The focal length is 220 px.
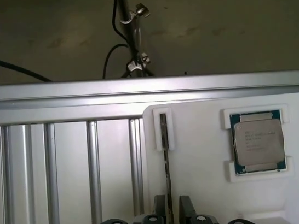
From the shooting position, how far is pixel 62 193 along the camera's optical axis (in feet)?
0.643

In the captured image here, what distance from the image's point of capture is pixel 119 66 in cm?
107.2

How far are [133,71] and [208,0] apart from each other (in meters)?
0.695

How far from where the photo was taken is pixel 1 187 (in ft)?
0.641

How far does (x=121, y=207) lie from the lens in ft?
0.642

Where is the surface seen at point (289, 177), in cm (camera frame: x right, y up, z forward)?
(12.8, -6.0, 18.8)

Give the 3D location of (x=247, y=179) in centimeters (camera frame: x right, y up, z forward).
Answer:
(8.6, -6.0, 18.3)

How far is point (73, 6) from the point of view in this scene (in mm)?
1113

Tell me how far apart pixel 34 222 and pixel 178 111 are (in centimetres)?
16.5

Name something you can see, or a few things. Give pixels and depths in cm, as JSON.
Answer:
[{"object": "square silver processor chip", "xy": [257, 139], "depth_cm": 17.8}, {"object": "ram", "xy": [167, 164], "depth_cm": 18.0}, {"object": "white holder", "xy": [201, 167], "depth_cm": 18.9}]

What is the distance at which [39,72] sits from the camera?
107.3 cm

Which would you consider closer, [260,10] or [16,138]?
[16,138]

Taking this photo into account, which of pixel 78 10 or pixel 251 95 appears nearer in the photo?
pixel 251 95

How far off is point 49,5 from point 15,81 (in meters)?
0.417

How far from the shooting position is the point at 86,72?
3.508 feet

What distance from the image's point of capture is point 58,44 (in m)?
1.089

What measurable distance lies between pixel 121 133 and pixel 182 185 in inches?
2.87

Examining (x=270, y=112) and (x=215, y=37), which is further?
(x=215, y=37)
